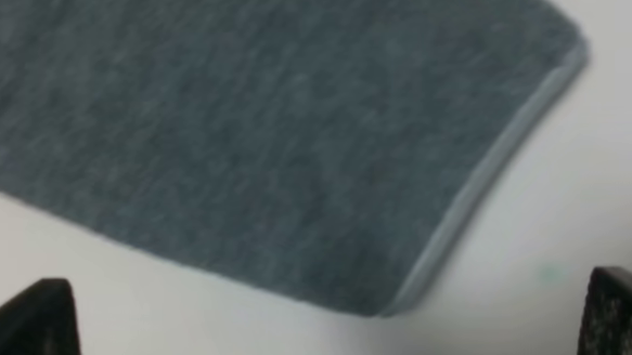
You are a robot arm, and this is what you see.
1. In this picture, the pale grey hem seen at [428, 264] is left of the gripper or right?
right
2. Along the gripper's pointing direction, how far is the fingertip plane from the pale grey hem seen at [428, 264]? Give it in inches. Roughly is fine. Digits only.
5
